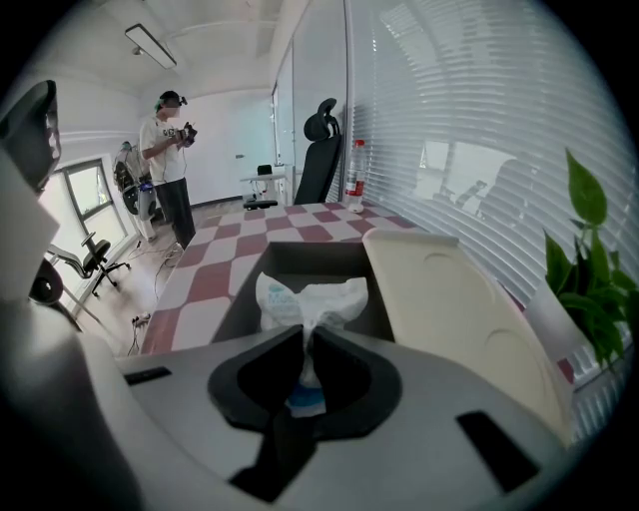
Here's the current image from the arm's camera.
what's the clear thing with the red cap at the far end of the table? It's a plastic drink bottle.
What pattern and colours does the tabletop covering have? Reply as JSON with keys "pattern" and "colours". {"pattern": "checkered", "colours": ["red", "white"]}
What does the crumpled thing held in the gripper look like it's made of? It looks like thin, flexible plastic.
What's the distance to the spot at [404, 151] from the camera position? 39.7 cm.
